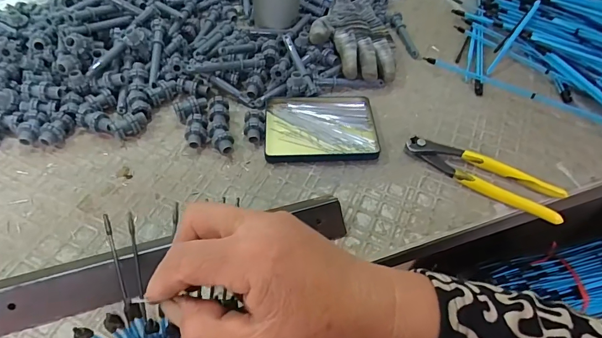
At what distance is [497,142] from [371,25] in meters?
0.238

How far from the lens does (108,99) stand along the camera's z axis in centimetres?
45.0

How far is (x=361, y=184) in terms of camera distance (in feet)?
1.331

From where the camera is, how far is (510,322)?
205 mm

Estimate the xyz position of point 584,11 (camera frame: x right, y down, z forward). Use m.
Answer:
(0.391, -0.217, 0.523)

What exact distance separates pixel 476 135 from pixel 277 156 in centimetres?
23.8

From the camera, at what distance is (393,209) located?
387mm

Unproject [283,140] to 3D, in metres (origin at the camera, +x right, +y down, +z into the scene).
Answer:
(-0.020, -0.033, 0.440)

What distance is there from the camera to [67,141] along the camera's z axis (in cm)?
42.9

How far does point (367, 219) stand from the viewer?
1.245 feet

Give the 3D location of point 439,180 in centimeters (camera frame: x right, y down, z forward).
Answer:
(14.9, 1.3, 41.2)

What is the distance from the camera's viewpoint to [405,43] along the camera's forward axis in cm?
56.1

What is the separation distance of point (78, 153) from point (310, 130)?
0.850 feet

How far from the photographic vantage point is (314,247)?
19.2 centimetres

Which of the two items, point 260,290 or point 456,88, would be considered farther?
point 456,88

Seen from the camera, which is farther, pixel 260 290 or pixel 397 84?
pixel 397 84

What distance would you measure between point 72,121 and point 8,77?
99mm

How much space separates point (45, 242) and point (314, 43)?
0.378 metres

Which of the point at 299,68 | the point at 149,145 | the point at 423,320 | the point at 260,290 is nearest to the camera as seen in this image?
the point at 260,290

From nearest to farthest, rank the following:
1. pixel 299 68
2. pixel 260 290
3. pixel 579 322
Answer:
pixel 260 290
pixel 579 322
pixel 299 68

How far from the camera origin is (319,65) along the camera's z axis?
514 millimetres

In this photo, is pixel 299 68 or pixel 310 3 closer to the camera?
pixel 299 68

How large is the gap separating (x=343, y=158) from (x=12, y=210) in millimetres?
334
